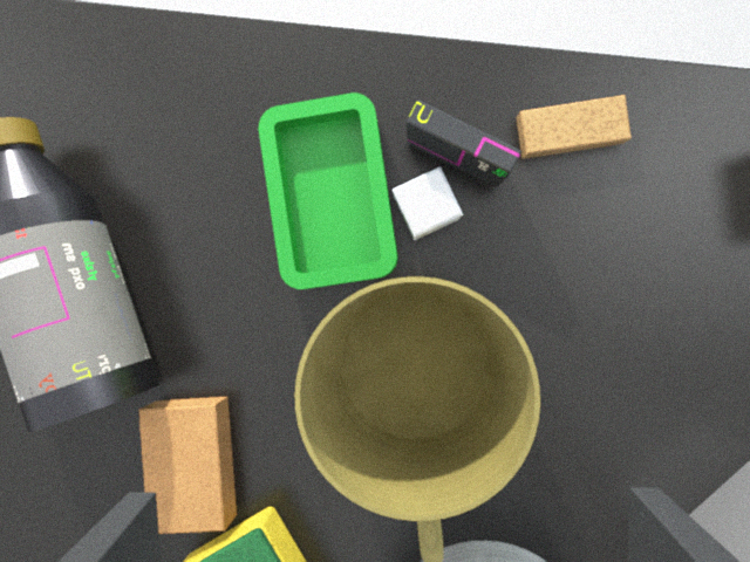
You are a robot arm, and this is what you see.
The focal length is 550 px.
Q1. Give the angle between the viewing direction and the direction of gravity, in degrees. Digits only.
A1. 4

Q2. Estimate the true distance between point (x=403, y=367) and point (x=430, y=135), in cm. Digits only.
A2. 12.3

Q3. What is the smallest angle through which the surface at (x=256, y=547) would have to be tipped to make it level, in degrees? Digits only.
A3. 0

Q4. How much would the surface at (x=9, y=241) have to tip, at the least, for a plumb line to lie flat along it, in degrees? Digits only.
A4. 81

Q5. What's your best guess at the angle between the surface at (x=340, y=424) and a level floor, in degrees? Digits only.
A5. 84

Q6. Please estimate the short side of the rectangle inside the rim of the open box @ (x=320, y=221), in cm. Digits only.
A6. 4.5

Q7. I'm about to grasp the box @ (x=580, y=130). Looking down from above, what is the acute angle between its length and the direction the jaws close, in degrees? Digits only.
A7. 7

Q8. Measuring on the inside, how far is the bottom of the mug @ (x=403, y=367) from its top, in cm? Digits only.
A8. 8.0

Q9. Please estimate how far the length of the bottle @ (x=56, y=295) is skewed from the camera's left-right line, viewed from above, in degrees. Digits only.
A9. 71

